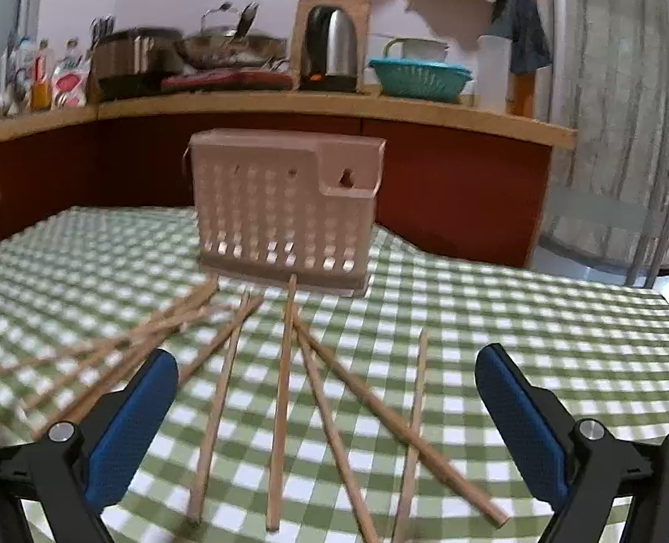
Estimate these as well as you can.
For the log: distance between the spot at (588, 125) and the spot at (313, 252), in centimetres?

145.4 centimetres

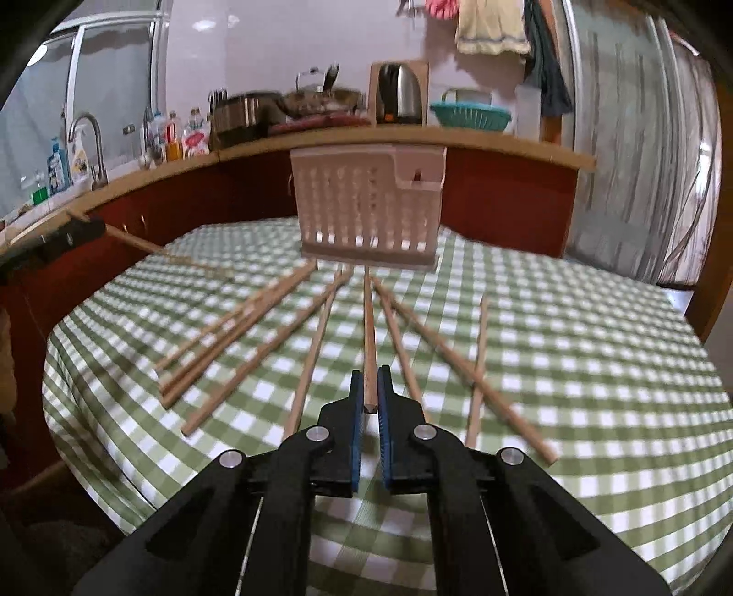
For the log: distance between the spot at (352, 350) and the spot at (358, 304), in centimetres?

6.6 centimetres

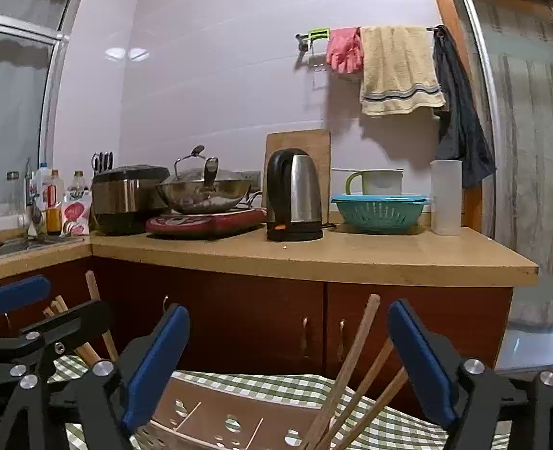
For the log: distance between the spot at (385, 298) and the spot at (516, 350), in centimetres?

125.6 centimetres

